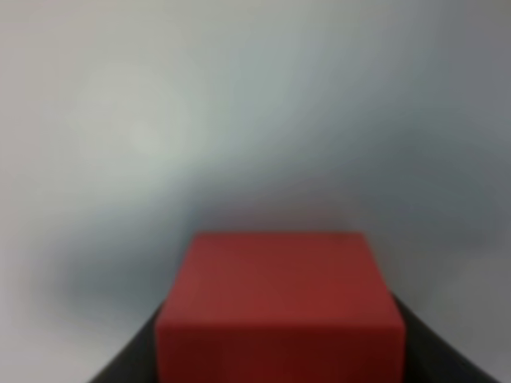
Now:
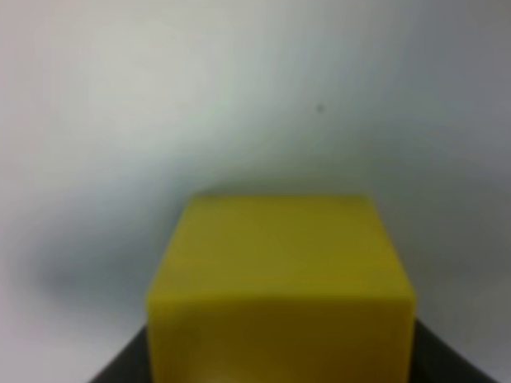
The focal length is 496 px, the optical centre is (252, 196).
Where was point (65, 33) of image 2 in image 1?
out of view
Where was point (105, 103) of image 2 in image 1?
out of view
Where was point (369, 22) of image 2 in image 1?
out of view
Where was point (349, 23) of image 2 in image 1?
out of view
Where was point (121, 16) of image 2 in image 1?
out of view
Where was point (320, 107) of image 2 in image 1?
out of view
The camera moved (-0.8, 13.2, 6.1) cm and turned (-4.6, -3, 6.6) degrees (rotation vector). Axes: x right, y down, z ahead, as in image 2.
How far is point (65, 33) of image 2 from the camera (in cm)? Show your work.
Same point in image 1: out of view, so can't triangulate
Depth ~ 9.7 cm
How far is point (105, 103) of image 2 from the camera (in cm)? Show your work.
Same point in image 1: out of view, so can't triangulate
Depth ~ 10.1 cm
